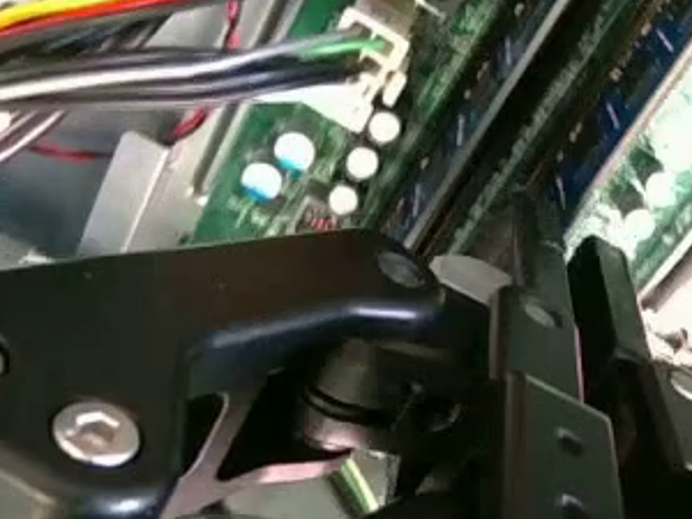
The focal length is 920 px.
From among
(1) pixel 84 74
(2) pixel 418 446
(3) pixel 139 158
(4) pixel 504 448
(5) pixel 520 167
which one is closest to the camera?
(4) pixel 504 448

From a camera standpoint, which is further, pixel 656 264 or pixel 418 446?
pixel 656 264

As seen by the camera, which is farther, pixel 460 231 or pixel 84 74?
pixel 460 231

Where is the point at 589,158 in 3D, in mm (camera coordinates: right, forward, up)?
(46, 171, 19)

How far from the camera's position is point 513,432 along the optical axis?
0.09 meters

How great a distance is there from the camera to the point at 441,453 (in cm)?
10.6

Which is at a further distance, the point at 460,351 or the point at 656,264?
the point at 656,264

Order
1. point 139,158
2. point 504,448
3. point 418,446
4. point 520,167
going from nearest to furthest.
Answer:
point 504,448, point 418,446, point 520,167, point 139,158

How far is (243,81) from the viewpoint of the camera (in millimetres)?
140

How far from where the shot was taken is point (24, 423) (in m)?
0.07

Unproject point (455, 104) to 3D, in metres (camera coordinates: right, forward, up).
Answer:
(0.021, 0.173, 0.029)

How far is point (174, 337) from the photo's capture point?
9.0 cm

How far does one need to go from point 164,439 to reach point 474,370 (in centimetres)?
4.9

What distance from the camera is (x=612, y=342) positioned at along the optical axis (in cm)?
13.3

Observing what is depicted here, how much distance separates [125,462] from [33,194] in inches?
6.25

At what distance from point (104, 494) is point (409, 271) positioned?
0.185 ft

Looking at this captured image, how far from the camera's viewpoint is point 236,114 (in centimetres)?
20.0

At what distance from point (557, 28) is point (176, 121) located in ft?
0.27

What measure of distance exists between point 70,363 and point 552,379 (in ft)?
0.18

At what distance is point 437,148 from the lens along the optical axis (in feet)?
0.58

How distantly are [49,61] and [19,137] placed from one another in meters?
0.02

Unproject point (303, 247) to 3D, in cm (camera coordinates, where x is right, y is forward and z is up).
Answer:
(-0.5, 11.2, 0.1)

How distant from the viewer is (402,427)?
0.372 ft
